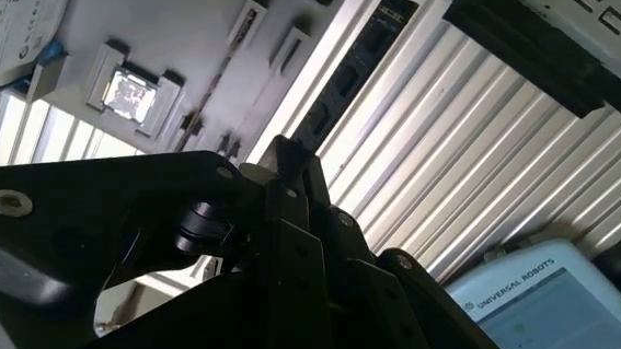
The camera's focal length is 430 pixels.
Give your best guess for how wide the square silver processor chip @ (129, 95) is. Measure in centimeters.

3.5

